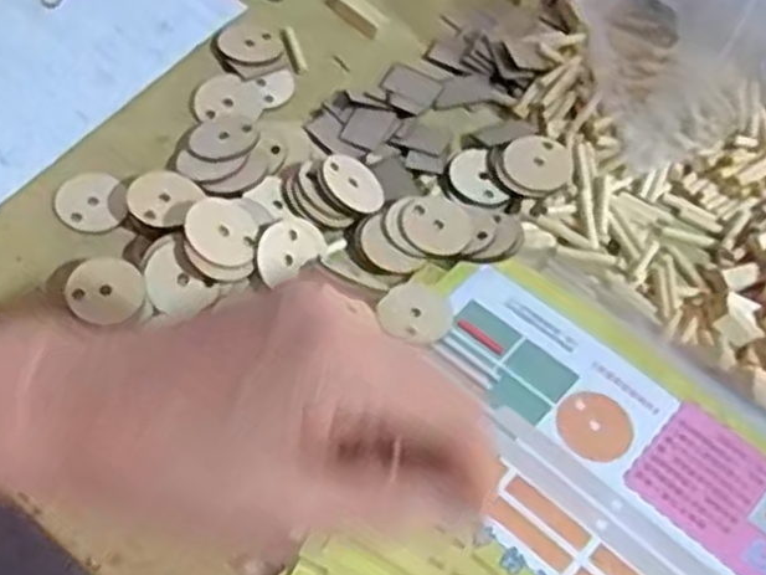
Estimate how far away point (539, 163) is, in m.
0.448
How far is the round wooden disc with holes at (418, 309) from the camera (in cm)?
41.7
